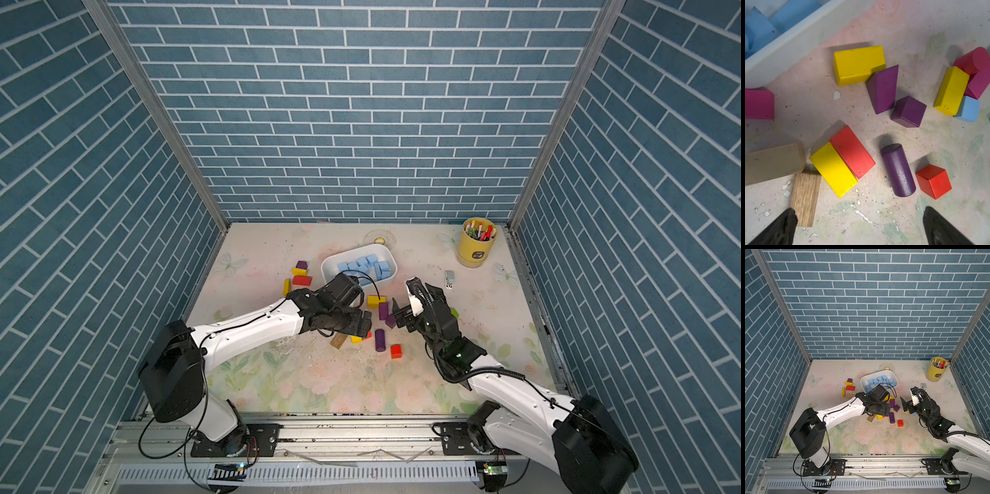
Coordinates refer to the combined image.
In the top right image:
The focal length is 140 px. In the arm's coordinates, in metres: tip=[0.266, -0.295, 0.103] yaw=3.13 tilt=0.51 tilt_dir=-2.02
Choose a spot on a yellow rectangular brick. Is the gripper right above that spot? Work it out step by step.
Yellow rectangular brick: at (951, 90)
Going straight down, the gripper lands at: (844, 174)
Gap right in the image ~ 0.153 m
Gap up in the image ~ 0.104 m
Image right, in the arm's axes = (cos(yaw), sin(yaw)) = (cos(3.13), sin(3.13)) = (-1.000, 0.012)
Image up, in the arm's axes = (-sin(yaw), cos(yaw)) = (-0.012, -1.000)
Move = gap right * image right + gap up * image up = 0.153 * (-1.000, 0.012) + 0.104 * (-0.012, -1.000) = (-0.154, -0.102) m
Target = tip + move = (0.266, -0.295) + (-0.154, -0.102) = (0.112, -0.397) m
Length of the move = sqrt((-0.154)**2 + (-0.102)**2) = 0.185 m
Lined up (within 0.02 m)? 0.185 >= 0.02, so no
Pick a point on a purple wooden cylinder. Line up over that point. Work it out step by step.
Purple wooden cylinder: at (898, 169)
Going straight down, the gripper lands at: (844, 174)
Gap right in the image ~ 0.064 m
Gap up in the image ~ 0.006 m
Image right, in the arm's axes = (cos(yaw), sin(yaw)) = (cos(3.13), sin(3.13)) = (-1.000, 0.012)
Image up, in the arm's axes = (-sin(yaw), cos(yaw)) = (-0.012, -1.000)
Move = gap right * image right + gap up * image up = 0.064 * (-1.000, 0.012) + 0.006 * (-0.012, -1.000) = (-0.064, -0.005) m
Target = tip + move = (0.266, -0.295) + (-0.064, -0.005) = (0.202, -0.300) m
Length of the move = sqrt((-0.064)**2 + (-0.005)**2) = 0.064 m
Lined up before the move (within 0.02 m)? 0.064 >= 0.02, so no
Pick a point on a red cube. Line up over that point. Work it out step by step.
Red cube: at (933, 181)
Going straight down, the gripper lands at: (844, 174)
Gap right in the image ~ 0.115 m
Gap up in the image ~ -0.012 m
Image right, in the arm's axes = (cos(yaw), sin(yaw)) = (cos(3.13), sin(3.13)) = (-1.000, 0.012)
Image up, in the arm's axes = (-sin(yaw), cos(yaw)) = (-0.012, -1.000)
Move = gap right * image right + gap up * image up = 0.115 * (-1.000, 0.012) + (-0.012) * (-0.012, -1.000) = (-0.115, 0.013) m
Target = tip + move = (0.266, -0.295) + (-0.115, 0.013) = (0.151, -0.282) m
Length of the move = sqrt((-0.115)**2 + 0.013**2) = 0.116 m
Lined up before the move (within 0.02 m)? 0.116 >= 0.02, so no
